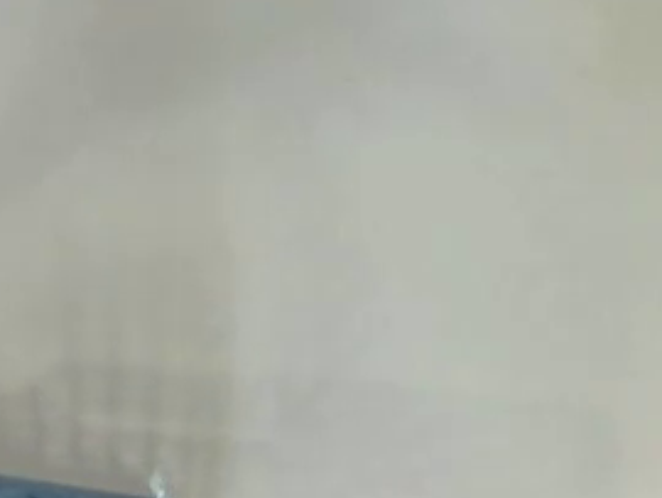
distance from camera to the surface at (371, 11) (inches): 12.4
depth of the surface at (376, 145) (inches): 12.5
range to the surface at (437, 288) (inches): 12.5
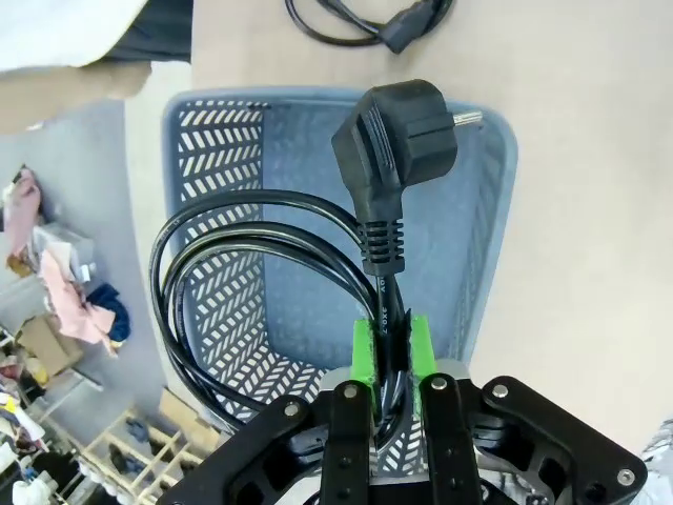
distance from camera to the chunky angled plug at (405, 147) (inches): 4.6
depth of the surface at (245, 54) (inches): 12.6
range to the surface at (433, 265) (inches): 13.3
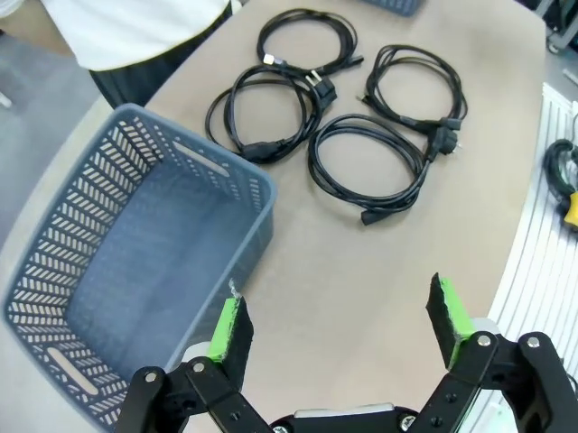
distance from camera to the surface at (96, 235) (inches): 15.6
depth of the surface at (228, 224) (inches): 16.3
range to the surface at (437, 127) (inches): 17.0
